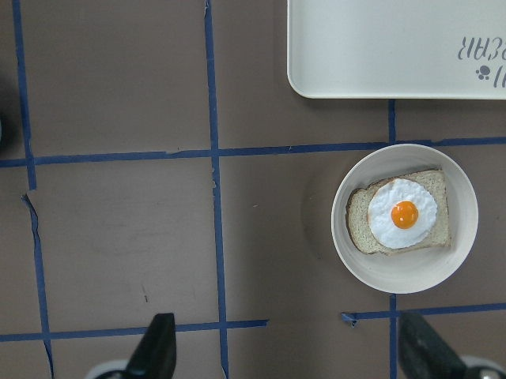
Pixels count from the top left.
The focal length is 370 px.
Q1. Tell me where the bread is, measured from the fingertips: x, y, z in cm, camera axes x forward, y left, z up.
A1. (32.4, -22.0, 7.3)

